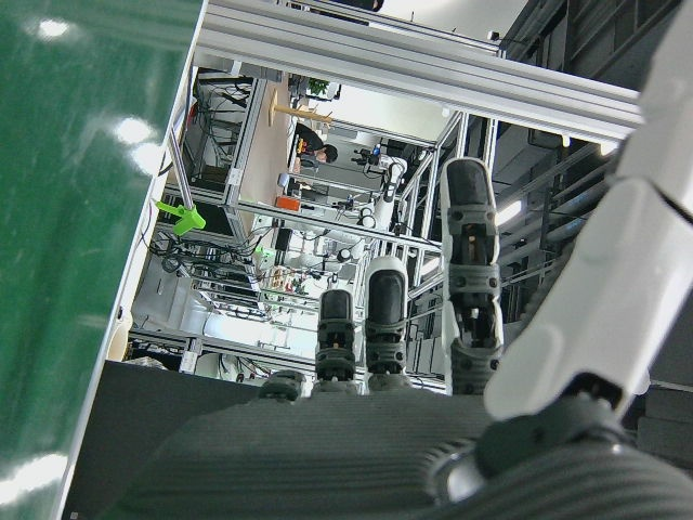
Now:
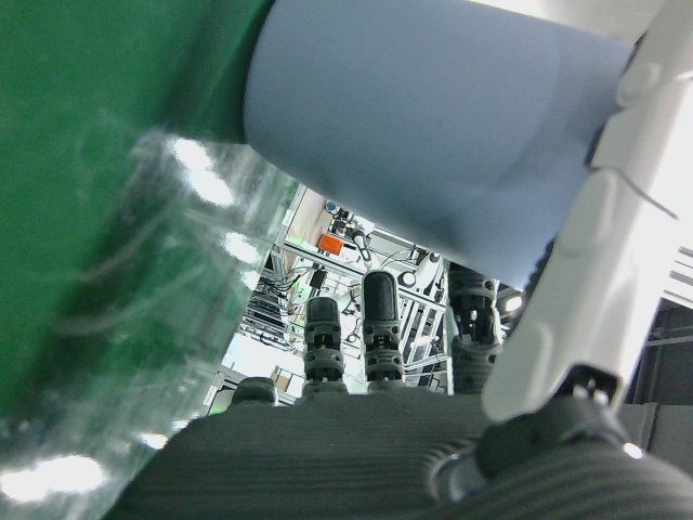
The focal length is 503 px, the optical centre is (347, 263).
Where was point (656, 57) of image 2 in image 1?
moved
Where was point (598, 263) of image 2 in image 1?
moved
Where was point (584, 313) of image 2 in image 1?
moved
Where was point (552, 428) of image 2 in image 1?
on the gripper
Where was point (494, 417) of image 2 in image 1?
on the gripper
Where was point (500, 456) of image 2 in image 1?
on the gripper
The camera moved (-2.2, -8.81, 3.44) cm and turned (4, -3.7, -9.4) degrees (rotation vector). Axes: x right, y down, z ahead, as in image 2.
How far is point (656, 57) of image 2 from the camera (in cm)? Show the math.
Same point in image 1: it moved, so can't triangulate
Depth ~ 8.6 cm
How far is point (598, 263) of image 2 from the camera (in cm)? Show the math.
Same point in image 1: it moved, so can't triangulate
Depth ~ 7.7 cm
